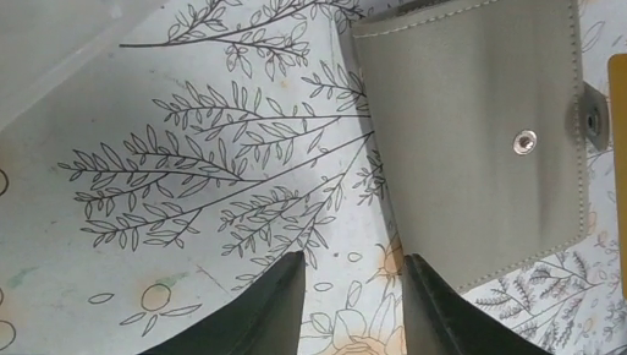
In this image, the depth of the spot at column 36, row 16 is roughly 9.0 centimetres.
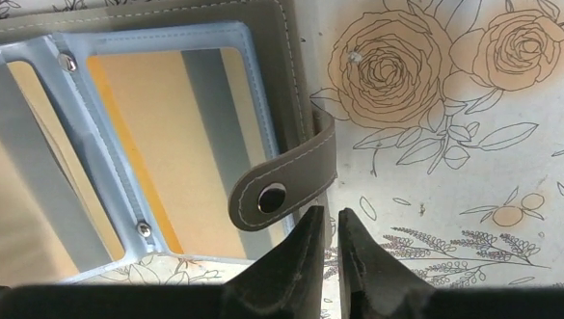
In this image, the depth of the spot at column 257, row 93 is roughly 13.5 centimetres.
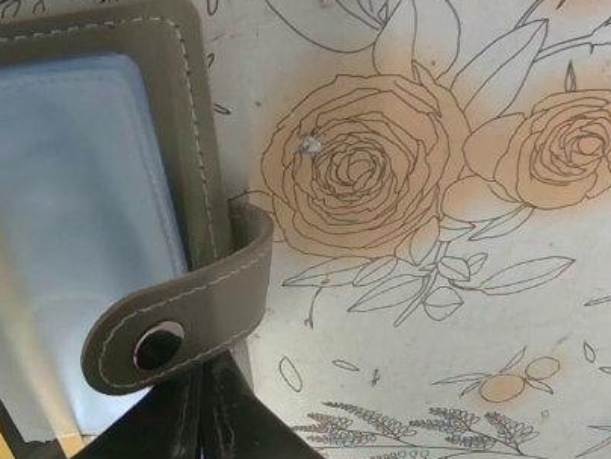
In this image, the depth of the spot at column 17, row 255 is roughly 12.3 centimetres.
